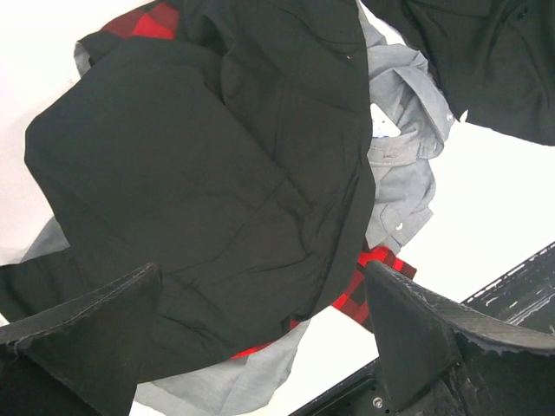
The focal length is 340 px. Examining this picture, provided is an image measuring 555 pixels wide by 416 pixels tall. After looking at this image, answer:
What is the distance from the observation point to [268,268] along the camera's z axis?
33.5cm

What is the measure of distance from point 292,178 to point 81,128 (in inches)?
7.80

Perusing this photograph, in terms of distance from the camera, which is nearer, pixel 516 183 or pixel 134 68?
pixel 134 68

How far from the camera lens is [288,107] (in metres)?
0.336

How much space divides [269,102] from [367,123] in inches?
4.30

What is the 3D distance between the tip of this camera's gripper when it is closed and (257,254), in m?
0.181

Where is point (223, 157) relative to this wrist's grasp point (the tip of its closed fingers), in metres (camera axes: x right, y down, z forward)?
(-0.044, -0.073, 0.155)

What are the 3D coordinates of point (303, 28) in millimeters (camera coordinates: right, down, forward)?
(22, -179, 328)

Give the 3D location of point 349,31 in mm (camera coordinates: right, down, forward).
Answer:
(71, -188, 351)

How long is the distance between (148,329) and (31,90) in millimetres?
389

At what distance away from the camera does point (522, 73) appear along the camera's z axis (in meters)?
0.410

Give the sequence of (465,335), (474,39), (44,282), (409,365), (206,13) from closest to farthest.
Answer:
1. (465,335)
2. (409,365)
3. (206,13)
4. (44,282)
5. (474,39)

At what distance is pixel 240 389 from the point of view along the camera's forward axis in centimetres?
40.5

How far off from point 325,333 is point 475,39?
1.352 ft

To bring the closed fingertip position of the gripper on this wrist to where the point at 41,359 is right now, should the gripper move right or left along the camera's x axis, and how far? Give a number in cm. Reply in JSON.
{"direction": "left", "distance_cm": 4.3}

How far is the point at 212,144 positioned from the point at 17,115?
25.8 centimetres

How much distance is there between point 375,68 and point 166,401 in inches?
18.40

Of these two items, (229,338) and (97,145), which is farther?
(229,338)

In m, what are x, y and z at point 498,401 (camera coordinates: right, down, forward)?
(0.040, 0.035, 0.061)

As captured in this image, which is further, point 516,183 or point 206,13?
point 516,183

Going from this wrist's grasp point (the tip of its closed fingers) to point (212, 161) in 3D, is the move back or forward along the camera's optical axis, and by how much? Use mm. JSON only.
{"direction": "forward", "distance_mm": 154}

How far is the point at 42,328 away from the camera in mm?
77

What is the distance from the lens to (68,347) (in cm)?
8.0

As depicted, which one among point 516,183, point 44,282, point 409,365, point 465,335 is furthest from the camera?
point 516,183

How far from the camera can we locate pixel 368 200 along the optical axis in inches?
14.61

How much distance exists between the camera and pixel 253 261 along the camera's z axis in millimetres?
329

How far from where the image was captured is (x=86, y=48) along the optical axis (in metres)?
0.314
